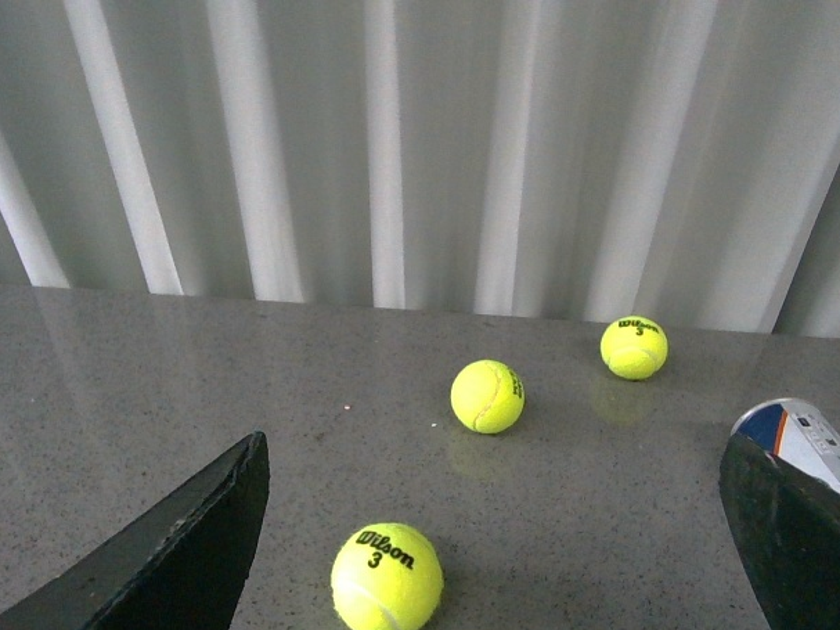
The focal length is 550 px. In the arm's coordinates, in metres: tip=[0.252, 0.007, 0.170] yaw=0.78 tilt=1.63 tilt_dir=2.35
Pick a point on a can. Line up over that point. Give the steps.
Can: pixel (789, 428)
Where the gripper would land: below the image
Gap right in the image ≈ 0.238 m
Gap up in the image ≈ 0.226 m
Image right, in the arm's axes = (cos(yaw), sin(yaw)) = (cos(0.78), sin(0.78)) = (0.711, 0.703)
Image up, in the arm's axes = (-sin(yaw), cos(yaw)) = (-0.703, 0.711)
Move = gap right · image right + gap up · image up = 0.238 · (0.711, 0.703) + 0.226 · (-0.703, 0.711) = (0.010, 0.328) m
Target = tip + move = (0.252, 0.007) + (0.010, 0.328) = (0.262, 0.335) m
Length of the move = √(0.010² + 0.328²) = 0.328 m
Lined up to begin with (within 0.02 m)? 0.328 ≥ 0.02, so no
